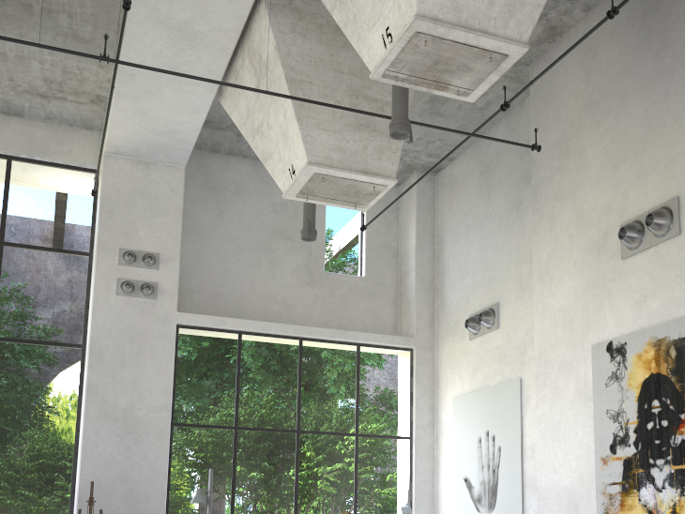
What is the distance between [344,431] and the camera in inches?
1406

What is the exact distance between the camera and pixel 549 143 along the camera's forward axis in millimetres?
12393

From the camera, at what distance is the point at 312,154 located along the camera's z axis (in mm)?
10399

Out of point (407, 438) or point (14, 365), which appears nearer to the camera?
point (407, 438)

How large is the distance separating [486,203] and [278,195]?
167 inches

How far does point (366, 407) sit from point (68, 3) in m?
27.5

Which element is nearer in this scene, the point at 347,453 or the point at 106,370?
the point at 106,370

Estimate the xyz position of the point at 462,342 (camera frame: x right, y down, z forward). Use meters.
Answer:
(2.20, 1.57, 15.03)

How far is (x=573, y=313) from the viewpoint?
11100 millimetres

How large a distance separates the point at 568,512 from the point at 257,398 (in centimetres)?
2259

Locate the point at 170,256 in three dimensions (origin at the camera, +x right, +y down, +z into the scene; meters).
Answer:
(-3.02, 0.02, 14.80)

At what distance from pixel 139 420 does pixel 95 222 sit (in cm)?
382

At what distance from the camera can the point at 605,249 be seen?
10.7 m

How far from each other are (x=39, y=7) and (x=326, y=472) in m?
23.1

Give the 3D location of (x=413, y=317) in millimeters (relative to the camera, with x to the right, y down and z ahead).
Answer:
(1392, 1188, 16178)

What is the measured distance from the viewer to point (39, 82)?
1429 cm

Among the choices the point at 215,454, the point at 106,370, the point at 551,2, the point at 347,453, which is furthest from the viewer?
the point at 347,453

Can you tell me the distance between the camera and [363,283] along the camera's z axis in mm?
16814

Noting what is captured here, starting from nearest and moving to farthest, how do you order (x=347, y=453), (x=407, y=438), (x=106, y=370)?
1. (x=106, y=370)
2. (x=407, y=438)
3. (x=347, y=453)

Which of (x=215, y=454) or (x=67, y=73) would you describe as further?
(x=215, y=454)

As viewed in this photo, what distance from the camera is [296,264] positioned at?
53.9ft

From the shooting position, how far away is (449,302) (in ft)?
51.8

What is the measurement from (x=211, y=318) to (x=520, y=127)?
20.5 ft
